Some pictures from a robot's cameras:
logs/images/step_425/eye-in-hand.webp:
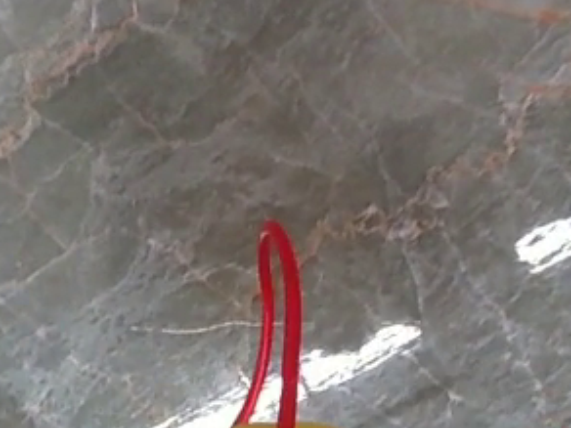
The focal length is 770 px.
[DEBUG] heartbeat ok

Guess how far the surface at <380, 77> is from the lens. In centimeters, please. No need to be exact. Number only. 11
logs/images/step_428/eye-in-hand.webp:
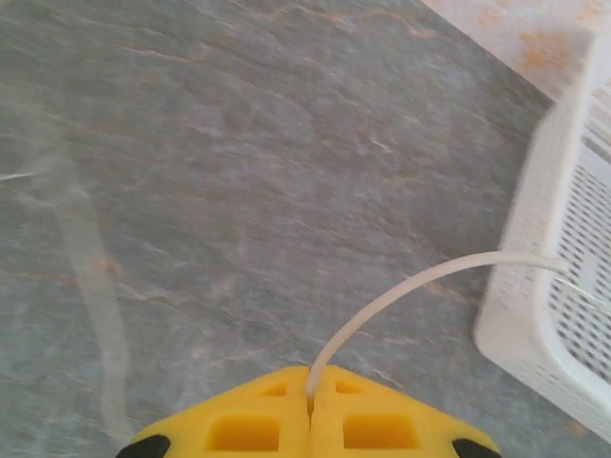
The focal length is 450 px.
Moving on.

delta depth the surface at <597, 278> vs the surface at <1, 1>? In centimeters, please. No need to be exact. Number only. 11
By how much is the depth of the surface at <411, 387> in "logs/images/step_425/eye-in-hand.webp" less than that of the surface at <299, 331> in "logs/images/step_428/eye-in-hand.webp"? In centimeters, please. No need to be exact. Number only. 18
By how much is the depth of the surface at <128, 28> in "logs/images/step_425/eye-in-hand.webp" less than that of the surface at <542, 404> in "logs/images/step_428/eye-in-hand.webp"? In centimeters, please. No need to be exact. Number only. 24
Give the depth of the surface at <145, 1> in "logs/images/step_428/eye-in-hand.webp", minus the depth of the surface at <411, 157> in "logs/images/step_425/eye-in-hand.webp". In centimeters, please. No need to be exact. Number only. 24
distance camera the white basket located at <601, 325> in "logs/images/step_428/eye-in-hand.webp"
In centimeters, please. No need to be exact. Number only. 40
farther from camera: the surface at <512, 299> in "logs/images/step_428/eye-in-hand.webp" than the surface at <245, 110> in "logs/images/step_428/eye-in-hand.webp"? no
